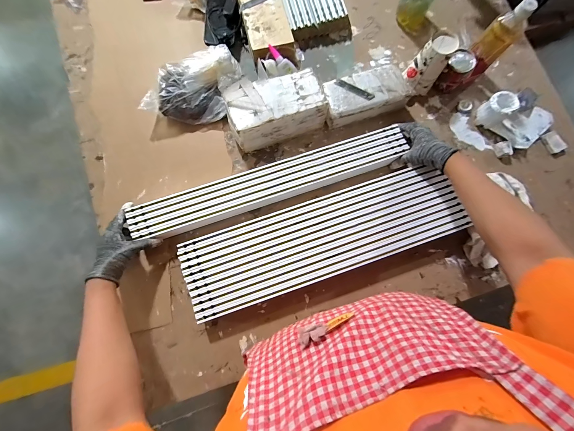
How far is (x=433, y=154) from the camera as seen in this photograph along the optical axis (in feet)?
1.681

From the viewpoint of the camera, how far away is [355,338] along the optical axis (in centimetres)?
24.0

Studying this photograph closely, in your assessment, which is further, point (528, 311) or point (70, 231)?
point (70, 231)

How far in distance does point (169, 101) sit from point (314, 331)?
23.40 inches

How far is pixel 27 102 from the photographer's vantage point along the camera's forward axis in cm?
163.9

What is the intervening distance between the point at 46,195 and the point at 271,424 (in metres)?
1.860

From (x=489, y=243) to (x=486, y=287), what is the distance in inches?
9.93

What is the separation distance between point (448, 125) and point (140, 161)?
79.6cm

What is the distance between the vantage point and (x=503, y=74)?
0.689m

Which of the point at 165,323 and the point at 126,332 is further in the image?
the point at 165,323

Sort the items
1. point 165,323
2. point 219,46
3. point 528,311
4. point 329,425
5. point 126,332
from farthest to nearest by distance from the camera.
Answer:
point 219,46, point 165,323, point 126,332, point 528,311, point 329,425

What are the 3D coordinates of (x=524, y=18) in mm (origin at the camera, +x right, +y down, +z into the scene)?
(489, -405, 501)

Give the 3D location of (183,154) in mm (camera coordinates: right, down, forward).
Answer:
(-267, -156, 624)

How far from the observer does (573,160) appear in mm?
617

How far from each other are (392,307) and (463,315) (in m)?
0.066

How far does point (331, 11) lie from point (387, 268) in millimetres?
693

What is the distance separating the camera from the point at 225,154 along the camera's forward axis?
24.40 inches

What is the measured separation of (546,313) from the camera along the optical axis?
25.6cm

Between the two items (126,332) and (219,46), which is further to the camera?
(219,46)

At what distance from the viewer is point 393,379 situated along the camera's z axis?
20.0cm

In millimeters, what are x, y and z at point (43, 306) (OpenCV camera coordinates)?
(-1378, 513, 1373)

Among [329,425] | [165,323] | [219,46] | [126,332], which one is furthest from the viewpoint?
[219,46]

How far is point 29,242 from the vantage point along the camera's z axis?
4.510ft
